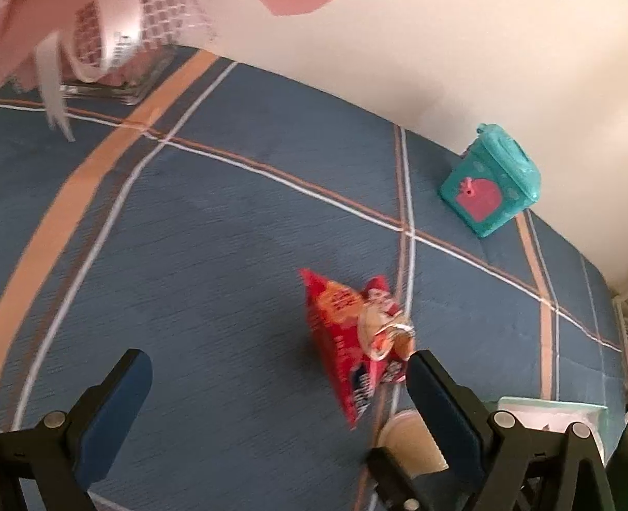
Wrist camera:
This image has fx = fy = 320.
The spot at pixel x=322, y=74 is at a depth of 0.30 m.
The spot at pixel x=533, y=232 lies at roughly 0.37 m from the camera.
The image puts the spot at pixel x=522, y=276 at a depth of 0.29 m.
Between the spot at pixel x=360, y=199 and the spot at pixel x=157, y=265, the one closer to the camera is the spot at pixel x=157, y=265.
The spot at pixel x=151, y=129 is at a depth of 0.20 m.
The camera is separated from the spot at pixel x=204, y=29 by 0.14 m.
Measured point to point, the spot at pixel x=533, y=232 and the spot at pixel x=360, y=199 are 0.30 m apart.
